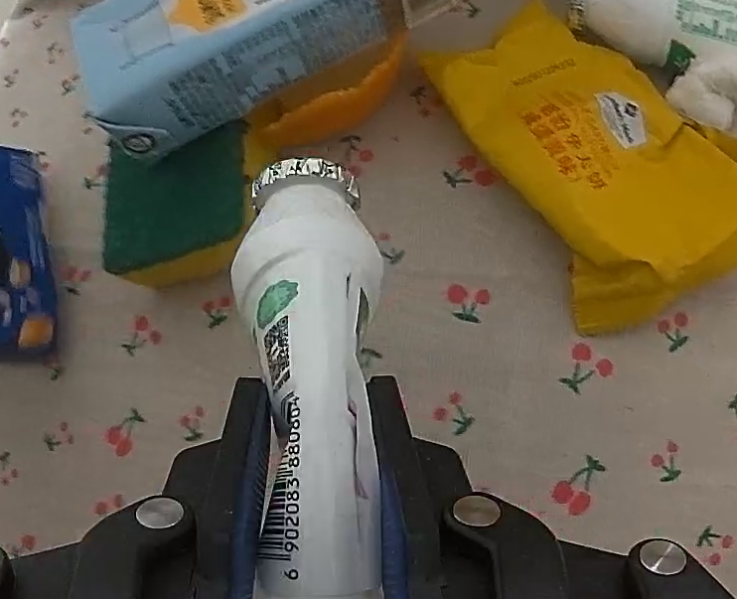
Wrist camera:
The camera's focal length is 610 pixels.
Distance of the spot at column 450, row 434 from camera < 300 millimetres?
Yes.
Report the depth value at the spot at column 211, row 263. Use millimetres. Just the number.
192
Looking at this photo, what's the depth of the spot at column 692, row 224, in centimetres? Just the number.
16.2
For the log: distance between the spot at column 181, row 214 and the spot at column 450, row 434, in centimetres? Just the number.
10.7
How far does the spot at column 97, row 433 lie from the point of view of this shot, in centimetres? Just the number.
20.3
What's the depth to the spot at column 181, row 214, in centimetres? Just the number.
18.4
